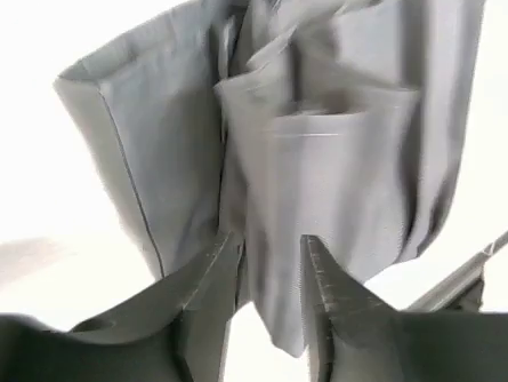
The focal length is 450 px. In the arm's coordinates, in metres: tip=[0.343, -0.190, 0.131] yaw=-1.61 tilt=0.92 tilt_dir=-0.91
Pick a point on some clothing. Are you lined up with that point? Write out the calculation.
Clothing: at (349, 48)
Where the gripper would land if lowered vertically: (126, 176)
Offset right in the picture ≈ 0.138 m
Offset up in the picture ≈ 0.055 m
Picture right, in the arm's axes = (cos(yaw), sin(yaw)) = (cos(-1.61), sin(-1.61)) = (-0.039, -0.999)
Picture up, in the arm's axes = (-sin(yaw), cos(yaw)) = (0.999, -0.039)
Move = offset right × picture right + offset up × picture up = 0.138 × (-0.039, -0.999) + 0.055 × (0.999, -0.039) = (0.050, -0.140) m
New position = tip + move = (0.343, -0.190) + (0.050, -0.140) = (0.393, -0.330) m
Length of the move = √(0.050² + (-0.140)²) = 0.149 m
Lined up (within 0.02 m)? 0.149 ≥ 0.02, so no
